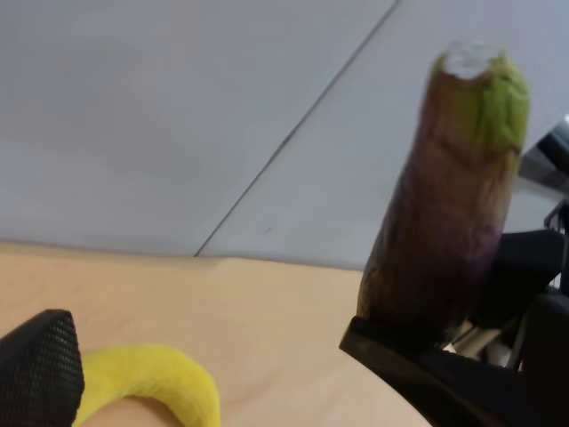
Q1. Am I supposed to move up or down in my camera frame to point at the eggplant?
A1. up

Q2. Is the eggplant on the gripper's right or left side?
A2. right

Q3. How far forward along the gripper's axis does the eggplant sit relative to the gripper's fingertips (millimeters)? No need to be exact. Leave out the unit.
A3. 49

